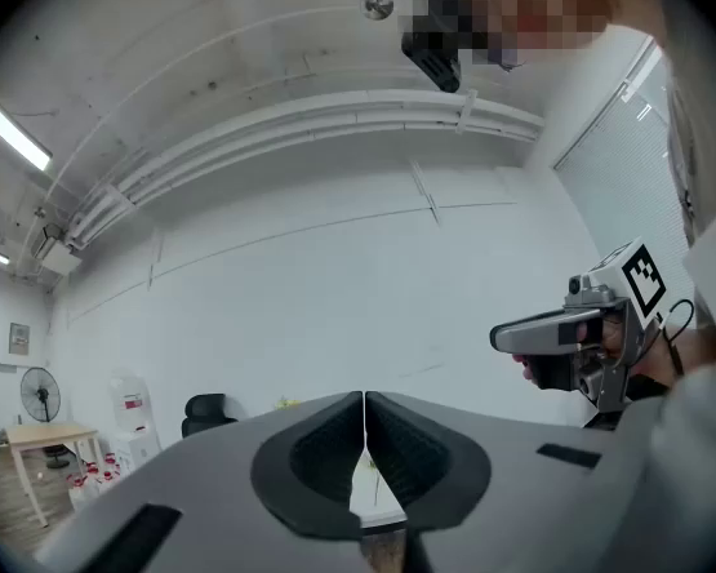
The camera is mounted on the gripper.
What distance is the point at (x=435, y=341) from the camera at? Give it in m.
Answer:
around 1.074 m
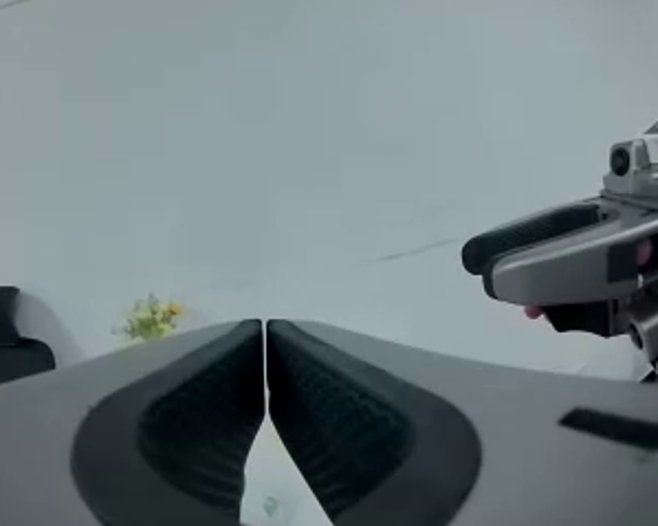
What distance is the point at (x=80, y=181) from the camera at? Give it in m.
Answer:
around 0.778 m
